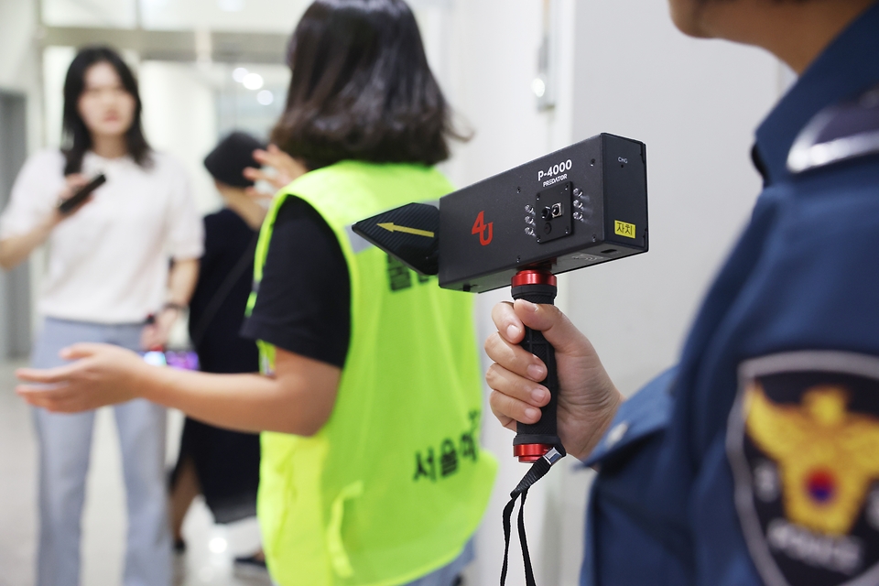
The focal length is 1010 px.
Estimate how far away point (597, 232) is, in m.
1.090
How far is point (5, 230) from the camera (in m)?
3.039
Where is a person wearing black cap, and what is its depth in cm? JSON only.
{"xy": [222, 348], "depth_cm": 358.6}
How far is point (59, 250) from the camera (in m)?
3.012
